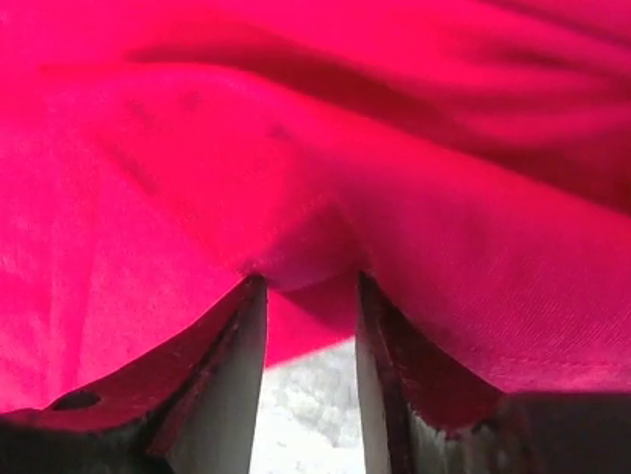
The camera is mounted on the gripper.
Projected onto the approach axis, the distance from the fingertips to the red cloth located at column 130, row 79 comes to 0.022 m.
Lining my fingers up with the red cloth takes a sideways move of 0.037 m to the left.
